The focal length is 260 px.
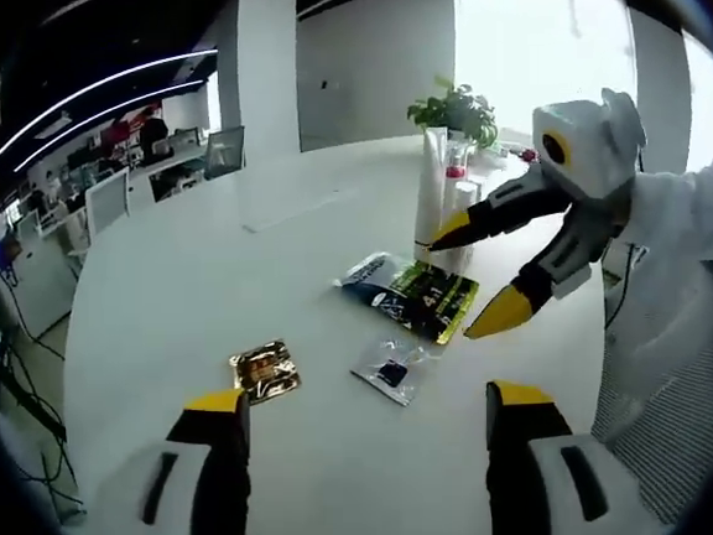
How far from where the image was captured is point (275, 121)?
2501 mm

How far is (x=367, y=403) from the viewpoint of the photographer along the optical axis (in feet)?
0.66

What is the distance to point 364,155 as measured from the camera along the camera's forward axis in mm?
994

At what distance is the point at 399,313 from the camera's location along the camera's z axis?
28.0 centimetres

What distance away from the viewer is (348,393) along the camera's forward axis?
0.21 meters

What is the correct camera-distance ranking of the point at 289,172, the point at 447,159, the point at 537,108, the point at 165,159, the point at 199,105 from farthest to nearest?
the point at 199,105
the point at 165,159
the point at 289,172
the point at 447,159
the point at 537,108

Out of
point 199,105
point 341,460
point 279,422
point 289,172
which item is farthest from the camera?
point 199,105

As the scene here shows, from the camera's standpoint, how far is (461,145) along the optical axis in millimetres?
315

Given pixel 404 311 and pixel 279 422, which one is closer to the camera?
pixel 279 422

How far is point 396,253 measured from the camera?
0.39 m

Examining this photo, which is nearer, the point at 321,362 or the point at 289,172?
the point at 321,362

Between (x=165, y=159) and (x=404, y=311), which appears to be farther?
(x=165, y=159)

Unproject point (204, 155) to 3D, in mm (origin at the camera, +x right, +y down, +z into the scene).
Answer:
(-1315, -957, 1828)

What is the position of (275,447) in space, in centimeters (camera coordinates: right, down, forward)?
(-6.7, 14.4, 16.7)

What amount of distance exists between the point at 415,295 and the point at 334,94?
10.900 feet

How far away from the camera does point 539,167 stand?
0.17m

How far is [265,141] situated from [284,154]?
0.30 meters

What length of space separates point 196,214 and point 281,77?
261.7 cm

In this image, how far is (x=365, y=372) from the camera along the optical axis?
22.7cm

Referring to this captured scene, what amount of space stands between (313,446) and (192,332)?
0.660ft

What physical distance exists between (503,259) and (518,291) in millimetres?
258

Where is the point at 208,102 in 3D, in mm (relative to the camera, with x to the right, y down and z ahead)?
(-3150, -3441, 4019)

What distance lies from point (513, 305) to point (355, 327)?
17.0 centimetres
